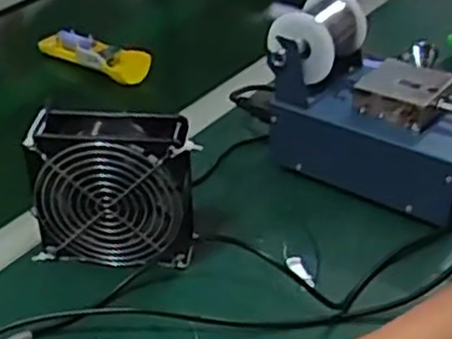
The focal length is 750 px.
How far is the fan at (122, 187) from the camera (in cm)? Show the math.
Edge pixels: (22, 147), (202, 147)
True size ≈ 14.1 cm
Size in the image = 202 − 22 = 180 px
Distance from the camera = focal length × true size / size in the image = 750 × 14.1 / 180 = 58.8 cm
